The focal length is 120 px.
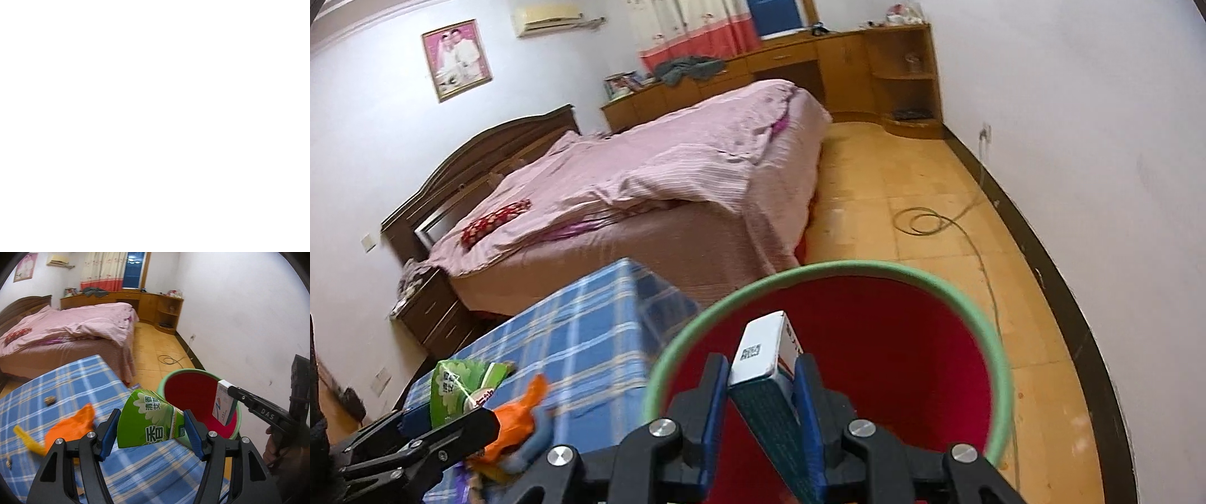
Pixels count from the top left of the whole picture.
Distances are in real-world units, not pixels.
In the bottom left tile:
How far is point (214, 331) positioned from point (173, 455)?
1.28 metres

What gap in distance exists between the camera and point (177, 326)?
223.5cm

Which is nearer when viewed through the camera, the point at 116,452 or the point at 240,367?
the point at 116,452

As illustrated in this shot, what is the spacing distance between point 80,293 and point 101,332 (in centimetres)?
298.8

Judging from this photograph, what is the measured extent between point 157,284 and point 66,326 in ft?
9.56

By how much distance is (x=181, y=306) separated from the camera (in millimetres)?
1958

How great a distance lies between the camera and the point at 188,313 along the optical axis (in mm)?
1712

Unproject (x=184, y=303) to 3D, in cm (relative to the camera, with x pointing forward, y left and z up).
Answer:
(183.6, -57.6, 143.6)

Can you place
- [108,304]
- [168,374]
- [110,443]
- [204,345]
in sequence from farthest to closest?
[108,304]
[204,345]
[168,374]
[110,443]

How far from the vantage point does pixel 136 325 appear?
2.53 metres

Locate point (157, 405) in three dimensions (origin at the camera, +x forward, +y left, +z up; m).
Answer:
(0.104, -0.004, -0.022)

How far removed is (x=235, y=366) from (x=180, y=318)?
5.395 ft

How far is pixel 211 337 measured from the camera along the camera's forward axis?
1.14 metres

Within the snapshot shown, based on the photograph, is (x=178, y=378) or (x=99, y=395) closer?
(x=99, y=395)

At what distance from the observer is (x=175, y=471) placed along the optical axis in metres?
0.15

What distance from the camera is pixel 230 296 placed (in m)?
0.74

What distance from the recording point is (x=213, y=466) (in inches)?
1.82
